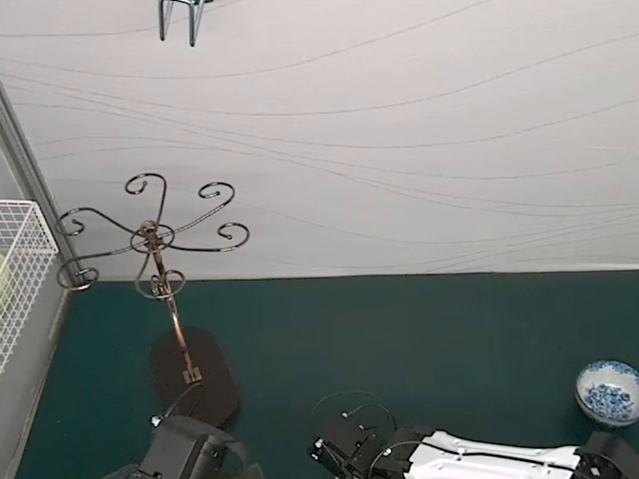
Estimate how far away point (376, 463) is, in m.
0.697
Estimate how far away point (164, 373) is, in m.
1.074
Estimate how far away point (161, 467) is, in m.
0.550
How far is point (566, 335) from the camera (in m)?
1.169
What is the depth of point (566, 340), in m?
1.158
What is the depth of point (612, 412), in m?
1.042
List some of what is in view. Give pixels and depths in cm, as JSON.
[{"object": "bronze hook stand", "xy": [195, 378], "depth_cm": 107.2}, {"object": "blue white patterned bowl", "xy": [615, 394], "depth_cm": 105.8}]
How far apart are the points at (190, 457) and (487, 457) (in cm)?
27.0
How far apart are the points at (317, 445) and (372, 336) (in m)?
0.440
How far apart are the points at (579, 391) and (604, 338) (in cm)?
19.0
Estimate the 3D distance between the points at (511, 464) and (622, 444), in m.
0.097
